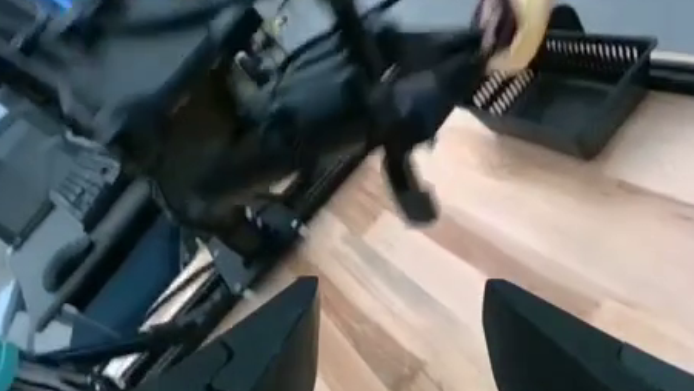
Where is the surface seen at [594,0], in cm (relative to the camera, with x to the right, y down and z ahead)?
(101.1, -79.3, 204.4)

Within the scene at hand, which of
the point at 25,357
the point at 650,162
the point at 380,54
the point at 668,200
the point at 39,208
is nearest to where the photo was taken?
the point at 380,54

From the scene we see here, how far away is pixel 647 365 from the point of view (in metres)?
0.066

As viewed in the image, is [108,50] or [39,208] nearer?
[108,50]

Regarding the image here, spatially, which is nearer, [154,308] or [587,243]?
[587,243]

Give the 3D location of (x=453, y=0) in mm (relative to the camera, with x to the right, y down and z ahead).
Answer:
(583, -1063, 2768)

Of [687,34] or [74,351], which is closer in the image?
[74,351]

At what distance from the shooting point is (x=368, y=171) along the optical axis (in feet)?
2.148

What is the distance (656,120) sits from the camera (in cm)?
43.1

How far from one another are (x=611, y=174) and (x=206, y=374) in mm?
440

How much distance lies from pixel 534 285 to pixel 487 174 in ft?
0.481

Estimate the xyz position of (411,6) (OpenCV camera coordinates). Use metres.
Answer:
(0.392, -1.137, 3.063)

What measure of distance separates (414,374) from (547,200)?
196 mm

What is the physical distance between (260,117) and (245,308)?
41.4 cm

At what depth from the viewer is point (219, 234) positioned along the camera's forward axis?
63.3 centimetres

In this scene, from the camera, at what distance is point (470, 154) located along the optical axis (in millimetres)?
553

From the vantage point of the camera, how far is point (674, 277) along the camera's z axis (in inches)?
13.54

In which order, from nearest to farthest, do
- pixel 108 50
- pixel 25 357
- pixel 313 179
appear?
pixel 108 50 < pixel 25 357 < pixel 313 179

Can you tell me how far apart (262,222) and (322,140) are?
387mm

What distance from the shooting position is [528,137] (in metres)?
0.497

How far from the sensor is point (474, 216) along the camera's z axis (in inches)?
19.46

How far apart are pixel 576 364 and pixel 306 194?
62.0cm

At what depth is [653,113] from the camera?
17.24 inches
